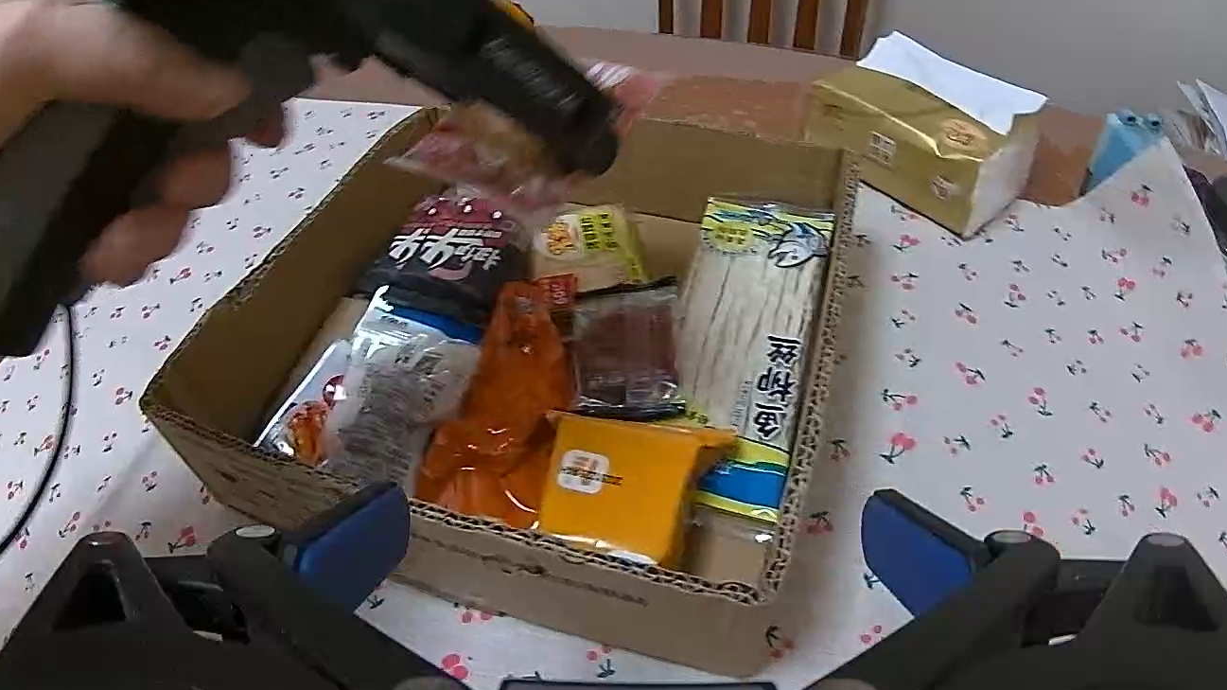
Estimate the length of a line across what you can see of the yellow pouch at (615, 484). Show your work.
Real size ≈ 5.0 cm
Edges: (548, 472), (691, 498)
Apparent size = sqrt((691 - 548)^2 + (498 - 472)^2) = 145 px
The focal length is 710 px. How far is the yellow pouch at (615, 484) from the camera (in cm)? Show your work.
Depth = focal length * real size / apparent size = 710 * 5.0 / 145 = 24.5 cm
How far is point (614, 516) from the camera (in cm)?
22.8
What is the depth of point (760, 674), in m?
0.234
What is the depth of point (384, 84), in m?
0.573
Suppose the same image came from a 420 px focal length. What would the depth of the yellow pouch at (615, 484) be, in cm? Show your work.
Depth = focal length * real size / apparent size = 420 * 5.0 / 145 = 14.5 cm
